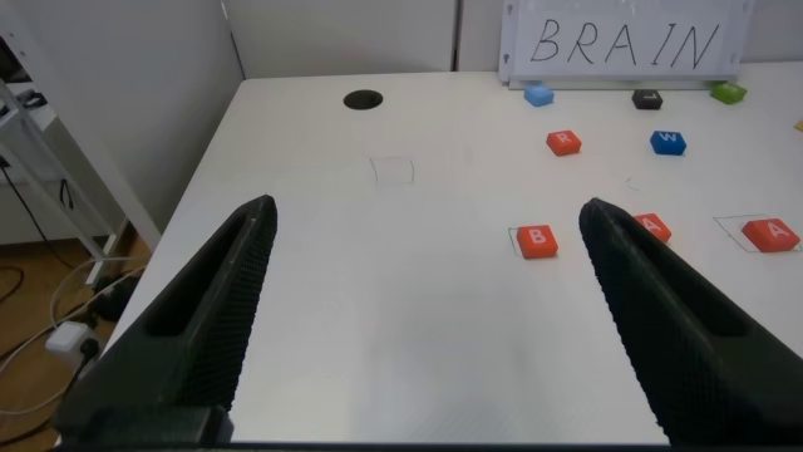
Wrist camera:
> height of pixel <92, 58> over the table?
13.7 centimetres
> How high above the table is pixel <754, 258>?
0.0 centimetres
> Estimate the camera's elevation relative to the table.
30.1 centimetres
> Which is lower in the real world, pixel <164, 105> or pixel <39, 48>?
pixel <164, 105>
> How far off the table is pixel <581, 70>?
2.5 centimetres
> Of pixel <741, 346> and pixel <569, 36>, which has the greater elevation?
pixel <741, 346>
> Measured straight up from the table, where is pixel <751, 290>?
0.0 centimetres
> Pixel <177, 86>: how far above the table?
5.2 centimetres
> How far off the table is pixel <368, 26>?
6.9 centimetres
